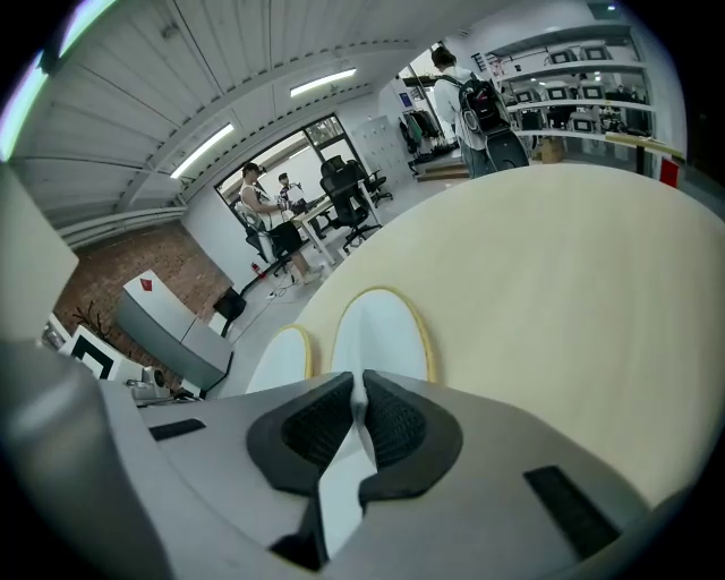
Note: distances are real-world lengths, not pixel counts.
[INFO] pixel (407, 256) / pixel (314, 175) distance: 476.3 cm.
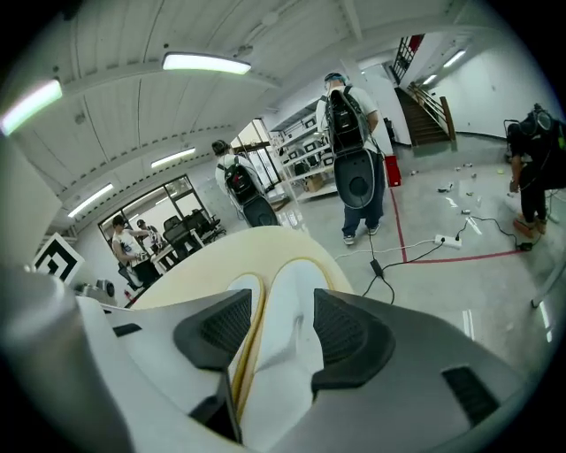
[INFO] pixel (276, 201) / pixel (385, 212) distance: 316.2 cm.
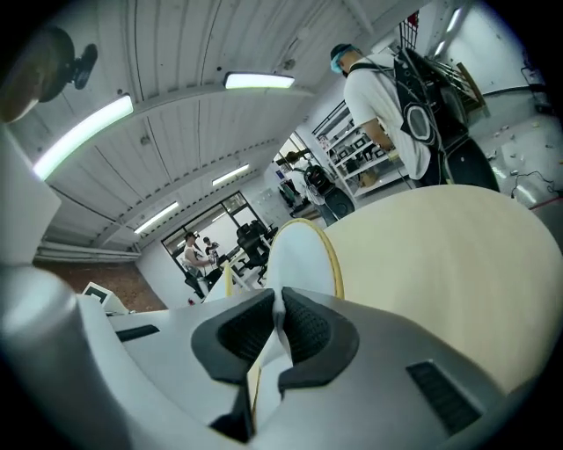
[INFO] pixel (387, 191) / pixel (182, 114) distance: 389.6 cm.
